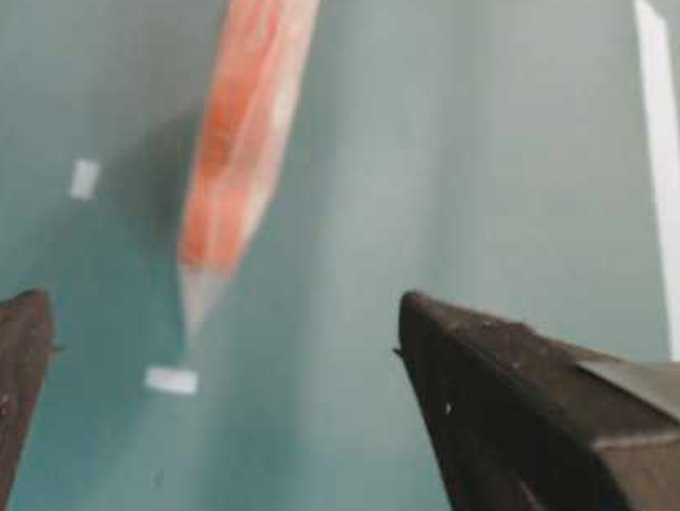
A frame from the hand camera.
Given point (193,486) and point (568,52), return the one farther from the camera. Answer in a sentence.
Point (568,52) is further.
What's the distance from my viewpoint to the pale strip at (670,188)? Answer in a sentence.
It's 486 mm away.
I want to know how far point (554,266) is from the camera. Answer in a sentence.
It's roughly 443 mm from the lens.
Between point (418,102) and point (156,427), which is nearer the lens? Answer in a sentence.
Point (156,427) is nearer.
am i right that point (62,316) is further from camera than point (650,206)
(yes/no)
no
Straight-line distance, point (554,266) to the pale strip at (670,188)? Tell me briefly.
Just about 82 mm.
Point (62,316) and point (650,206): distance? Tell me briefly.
About 262 mm, straight-line.
